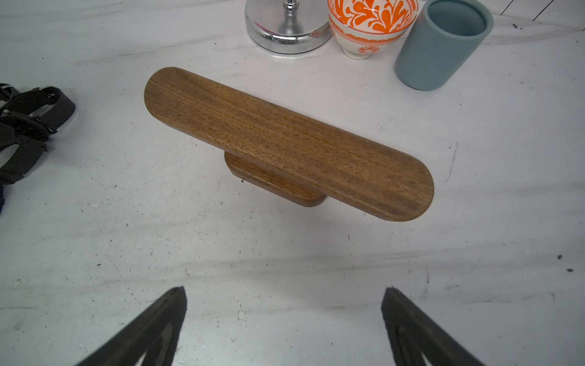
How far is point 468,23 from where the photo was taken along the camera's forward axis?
0.245 metres

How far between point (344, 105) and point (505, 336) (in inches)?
10.86

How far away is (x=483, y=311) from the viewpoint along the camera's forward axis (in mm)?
195

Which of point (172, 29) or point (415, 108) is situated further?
point (172, 29)

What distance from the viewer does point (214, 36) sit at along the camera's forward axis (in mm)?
336

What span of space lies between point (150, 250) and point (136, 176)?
0.088m

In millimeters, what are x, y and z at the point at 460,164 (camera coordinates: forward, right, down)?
(249, 215, -21)

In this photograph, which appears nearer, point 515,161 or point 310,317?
point 310,317

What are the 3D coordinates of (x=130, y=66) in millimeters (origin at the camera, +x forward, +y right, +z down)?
(314, -235, -166)

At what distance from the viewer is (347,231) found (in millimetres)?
223

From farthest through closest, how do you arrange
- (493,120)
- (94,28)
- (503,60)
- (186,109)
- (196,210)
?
1. (94,28)
2. (503,60)
3. (493,120)
4. (196,210)
5. (186,109)

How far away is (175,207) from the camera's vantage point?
23.5 centimetres

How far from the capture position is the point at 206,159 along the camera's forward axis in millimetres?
256

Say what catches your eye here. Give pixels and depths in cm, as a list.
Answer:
- stand (285, 139): 17.0 cm

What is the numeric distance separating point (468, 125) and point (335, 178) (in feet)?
0.781

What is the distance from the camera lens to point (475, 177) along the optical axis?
0.795 ft

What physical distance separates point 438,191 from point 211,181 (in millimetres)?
267

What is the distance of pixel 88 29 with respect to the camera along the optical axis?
13.59 inches
